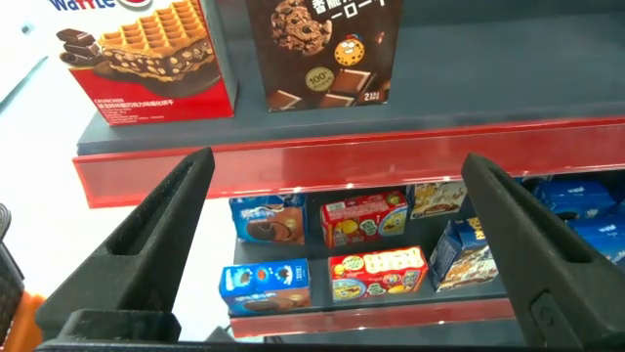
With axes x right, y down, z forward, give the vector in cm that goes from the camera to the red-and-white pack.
[-10.6, -7.9, 19.8]

